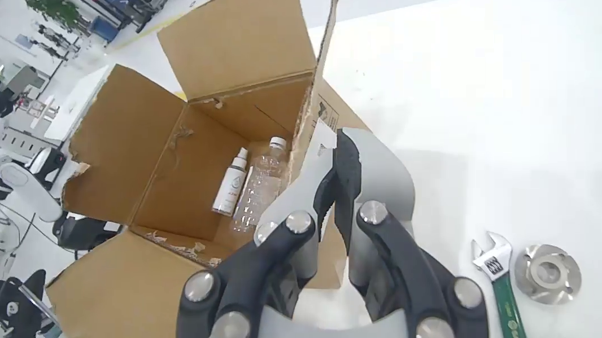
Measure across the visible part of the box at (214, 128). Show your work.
Real size ≈ 39.9 cm
Endpoints: (63, 329), (301, 13)
Size in the image = √((301 - 63)² + (329 - 13)²) = 396 px
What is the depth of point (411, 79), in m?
0.439
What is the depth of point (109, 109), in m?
0.389
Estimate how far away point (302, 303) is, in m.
0.384
